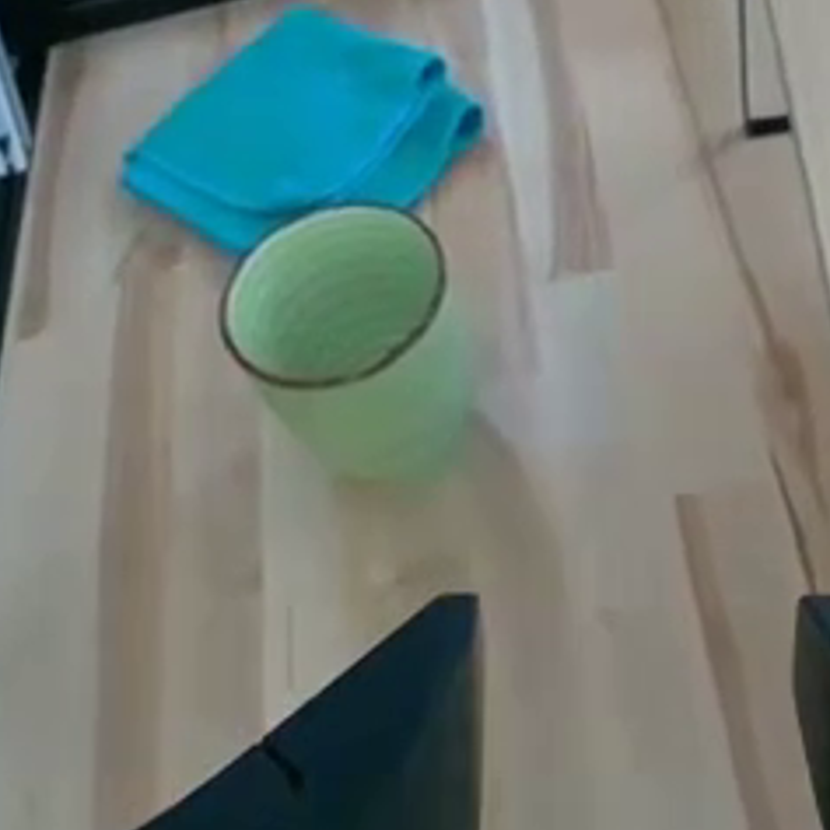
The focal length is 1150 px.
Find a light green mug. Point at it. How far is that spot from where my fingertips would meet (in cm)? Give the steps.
Where the fingertips would meet: at (670, 648), depth ≈ 10.9 cm
Light green mug: at (341, 323), depth ≈ 45.9 cm
Ahead = object depth - fingertip depth = 45.9 - 10.9 = 35.0 cm
Right of the fingertips ≈ -9.8 cm
Down from the fingertips ≈ -7.0 cm
Distance = √(ahead² + right² + down²) = √(35.0² + (-9.8)² + (-7.0)²) = 37.0 cm
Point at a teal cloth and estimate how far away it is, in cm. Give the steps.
Location: (327, 120)
Opposite edges: (209, 237), (409, 47)
Span in the image = √((409 - 209)² + (237 - 47)²) = 276 px
Real span ≈ 15.0 cm
Depth = focal length × real span / span in the image = 1150 × 15.0 / 276 = 62.5 cm
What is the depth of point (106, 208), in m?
0.628
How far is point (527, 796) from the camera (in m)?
0.423
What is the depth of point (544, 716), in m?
0.438
